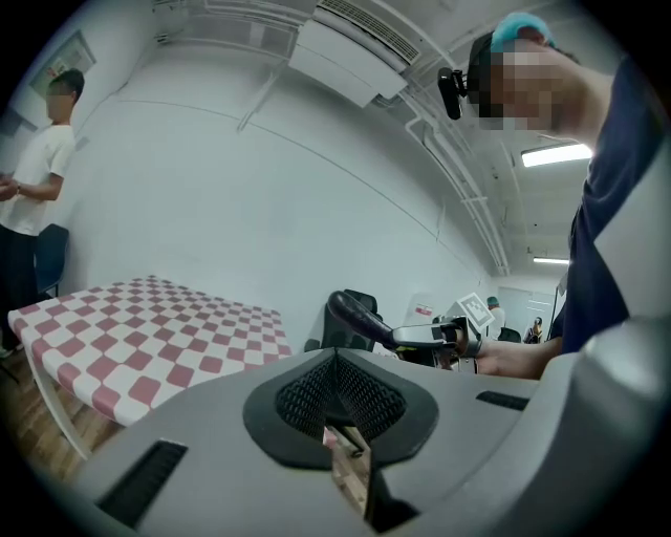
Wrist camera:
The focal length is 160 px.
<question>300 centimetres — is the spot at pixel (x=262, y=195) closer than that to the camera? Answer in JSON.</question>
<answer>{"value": true}</answer>
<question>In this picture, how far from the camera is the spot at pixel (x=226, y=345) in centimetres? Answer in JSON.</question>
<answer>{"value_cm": 51.7}</answer>
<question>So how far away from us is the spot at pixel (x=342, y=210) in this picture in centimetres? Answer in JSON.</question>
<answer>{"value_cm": 134.3}</answer>
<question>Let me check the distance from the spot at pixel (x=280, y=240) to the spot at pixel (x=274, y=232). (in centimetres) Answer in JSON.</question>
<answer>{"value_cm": 7.8}</answer>
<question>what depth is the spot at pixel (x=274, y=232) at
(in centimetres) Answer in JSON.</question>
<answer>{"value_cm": 112.3}</answer>
